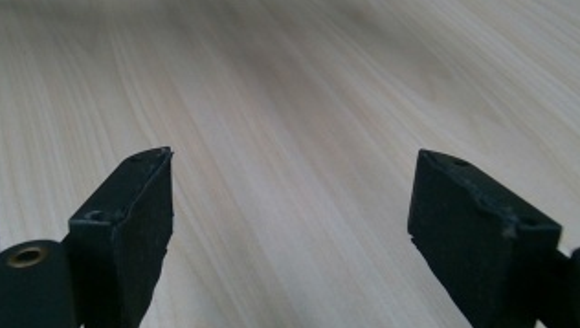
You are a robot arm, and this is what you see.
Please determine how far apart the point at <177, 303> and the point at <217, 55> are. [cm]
15.0
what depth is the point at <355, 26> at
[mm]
270
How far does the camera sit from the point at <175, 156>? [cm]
20.3
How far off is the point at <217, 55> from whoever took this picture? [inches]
9.7
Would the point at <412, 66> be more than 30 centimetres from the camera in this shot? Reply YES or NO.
NO
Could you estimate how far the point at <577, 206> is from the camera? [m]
0.206
